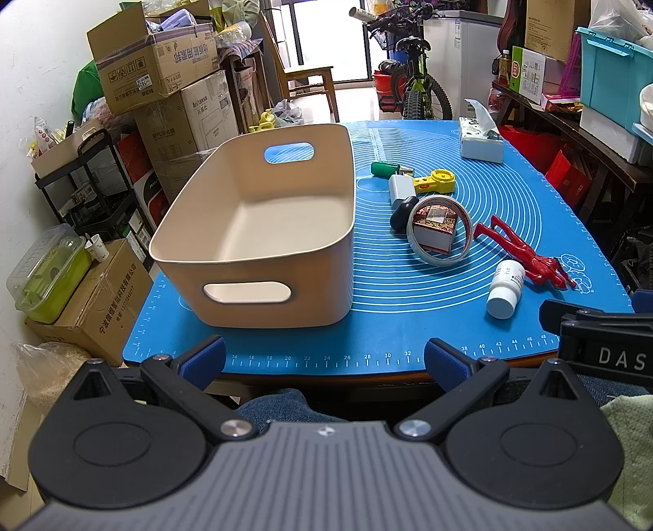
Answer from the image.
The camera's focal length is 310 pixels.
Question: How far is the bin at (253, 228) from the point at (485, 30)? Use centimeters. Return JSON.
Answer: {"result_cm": 158.0}

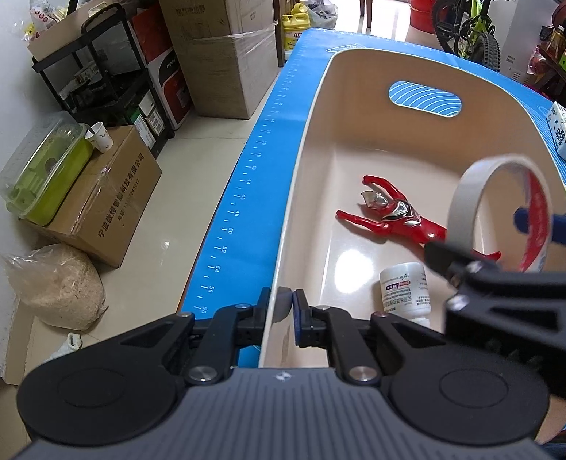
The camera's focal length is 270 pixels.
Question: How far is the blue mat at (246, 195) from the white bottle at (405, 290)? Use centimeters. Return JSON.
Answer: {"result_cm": 17.5}

